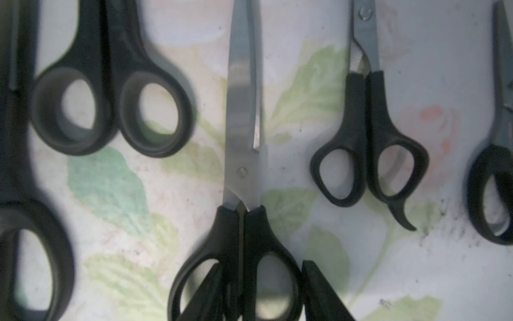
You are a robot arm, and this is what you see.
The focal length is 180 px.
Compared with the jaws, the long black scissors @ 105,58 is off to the left.
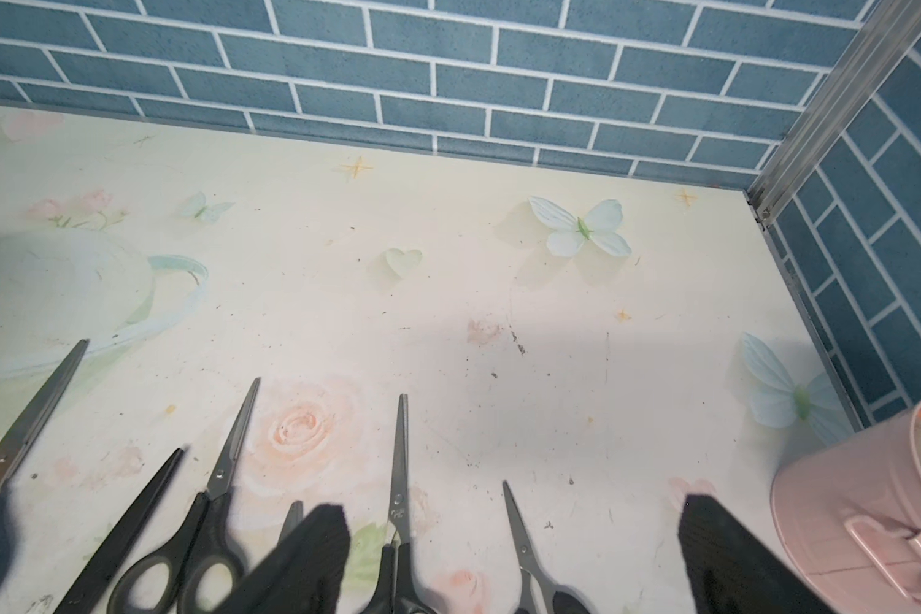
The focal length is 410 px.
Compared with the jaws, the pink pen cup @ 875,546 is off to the right.
